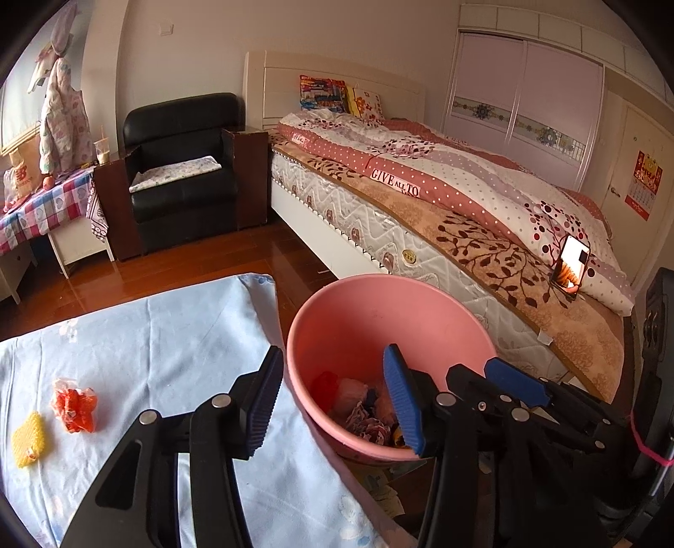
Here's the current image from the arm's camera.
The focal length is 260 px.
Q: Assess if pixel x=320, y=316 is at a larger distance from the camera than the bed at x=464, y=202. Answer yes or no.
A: No.
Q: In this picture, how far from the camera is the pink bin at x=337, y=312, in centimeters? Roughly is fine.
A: 32 cm.
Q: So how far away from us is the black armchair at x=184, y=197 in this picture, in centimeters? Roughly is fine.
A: 104 cm.
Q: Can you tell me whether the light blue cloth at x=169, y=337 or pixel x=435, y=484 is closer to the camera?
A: Pixel x=435, y=484.
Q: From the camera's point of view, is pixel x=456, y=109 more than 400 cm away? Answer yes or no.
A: No.
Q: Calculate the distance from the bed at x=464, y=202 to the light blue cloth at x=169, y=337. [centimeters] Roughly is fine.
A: 63 cm.
